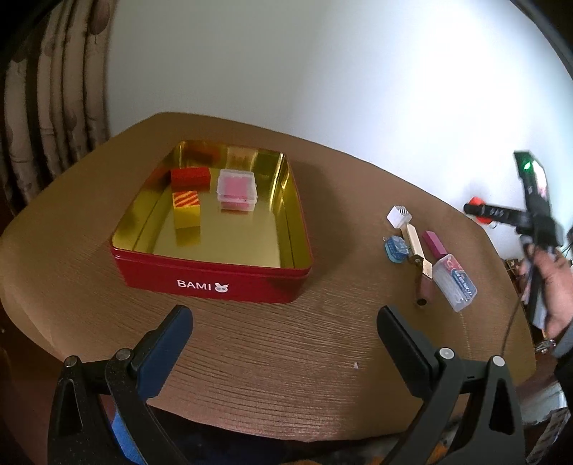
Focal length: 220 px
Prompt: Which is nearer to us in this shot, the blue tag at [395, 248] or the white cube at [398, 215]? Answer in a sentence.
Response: Of the blue tag at [395, 248] and the white cube at [398, 215], the camera is closer to the blue tag.

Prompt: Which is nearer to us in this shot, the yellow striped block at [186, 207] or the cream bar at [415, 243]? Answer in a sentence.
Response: Of the yellow striped block at [186, 207] and the cream bar at [415, 243], the camera is closer to the yellow striped block.

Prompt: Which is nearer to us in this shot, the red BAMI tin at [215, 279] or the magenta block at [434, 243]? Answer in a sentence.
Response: Of the red BAMI tin at [215, 279] and the magenta block at [434, 243], the camera is closer to the red BAMI tin.

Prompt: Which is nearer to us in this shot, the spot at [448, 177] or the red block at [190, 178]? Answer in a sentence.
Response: Of the spot at [448, 177] and the red block at [190, 178], the camera is closer to the red block at [190, 178].

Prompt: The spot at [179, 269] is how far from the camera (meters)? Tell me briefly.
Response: The depth of the spot at [179, 269] is 0.171 m.

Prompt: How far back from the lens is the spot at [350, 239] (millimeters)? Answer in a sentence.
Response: From where the picture was taken, the spot at [350, 239] is about 352 mm away.

